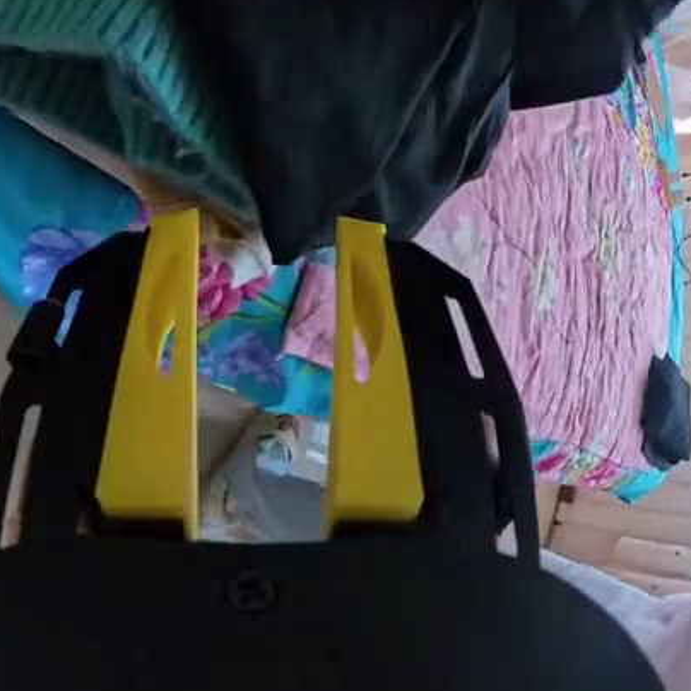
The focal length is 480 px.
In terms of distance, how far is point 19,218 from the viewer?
0.266m

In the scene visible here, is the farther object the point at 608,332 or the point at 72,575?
the point at 608,332

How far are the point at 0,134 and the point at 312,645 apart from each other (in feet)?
1.065

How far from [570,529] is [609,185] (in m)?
1.927

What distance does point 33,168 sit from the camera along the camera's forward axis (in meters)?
0.257

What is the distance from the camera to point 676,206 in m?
1.619

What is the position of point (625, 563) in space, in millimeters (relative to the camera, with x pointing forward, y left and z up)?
(2012, -1299, -1073)

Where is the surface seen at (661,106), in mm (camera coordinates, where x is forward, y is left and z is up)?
(1669, -1403, 904)

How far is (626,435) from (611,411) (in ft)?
0.612

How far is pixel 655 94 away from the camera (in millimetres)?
1624

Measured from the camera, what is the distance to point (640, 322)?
3.987 ft

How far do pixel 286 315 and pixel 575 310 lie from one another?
0.645 meters

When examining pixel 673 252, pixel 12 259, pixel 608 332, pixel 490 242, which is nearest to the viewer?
pixel 12 259

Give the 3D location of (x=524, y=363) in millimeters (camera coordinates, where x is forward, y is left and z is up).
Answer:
(693, -259, -34)

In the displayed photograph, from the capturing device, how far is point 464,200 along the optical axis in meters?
0.533

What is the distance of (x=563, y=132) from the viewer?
788mm

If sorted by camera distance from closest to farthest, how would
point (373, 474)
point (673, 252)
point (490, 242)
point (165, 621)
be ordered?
point (165, 621), point (373, 474), point (490, 242), point (673, 252)

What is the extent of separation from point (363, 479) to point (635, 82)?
5.902ft

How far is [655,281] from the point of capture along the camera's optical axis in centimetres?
136.7

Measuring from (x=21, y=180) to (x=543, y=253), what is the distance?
27.40 inches

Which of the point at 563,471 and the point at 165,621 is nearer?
the point at 165,621

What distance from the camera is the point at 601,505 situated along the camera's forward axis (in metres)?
2.253

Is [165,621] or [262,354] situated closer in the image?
[165,621]
